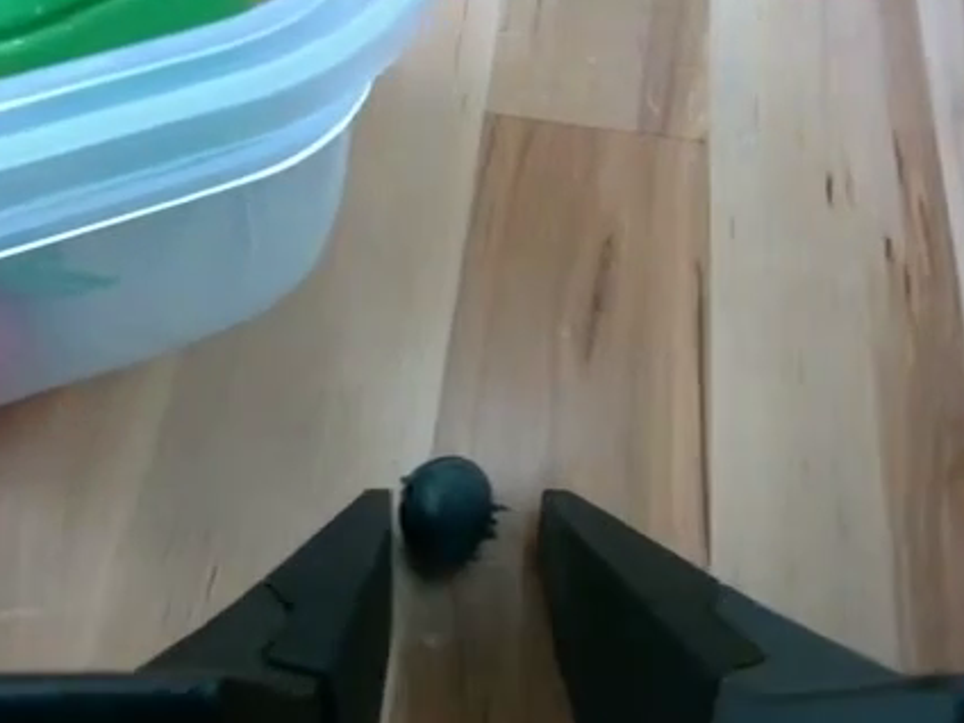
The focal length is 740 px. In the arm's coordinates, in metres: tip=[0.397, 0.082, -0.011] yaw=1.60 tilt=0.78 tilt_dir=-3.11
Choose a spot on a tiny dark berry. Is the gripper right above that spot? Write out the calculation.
Tiny dark berry: pixel (444, 510)
Where the gripper would land: (481, 528)
Offset right in the image ≈ -0.006 m
Offset up in the image ≈ 0.001 m
Image right, in the arm's axes = (cos(yaw), sin(yaw)) = (cos(1.60), sin(1.60)) = (-0.029, 1.000)
Image up, in the arm's axes = (-sin(yaw), cos(yaw)) = (-1.000, -0.029)
Move = offset right × image right + offset up × image up = -0.006 × (-0.029, 1.000) + 0.001 × (-1.000, -0.029) = (-0.001, -0.006) m
New position = tip + move = (0.397, 0.082) + (-0.001, -0.006) = (0.396, 0.076) m
Length of the move = √((-0.001)² + (-0.006)²) = 0.006 m
Lined up (within 0.02 m)? 0.006 < 0.02, so yes
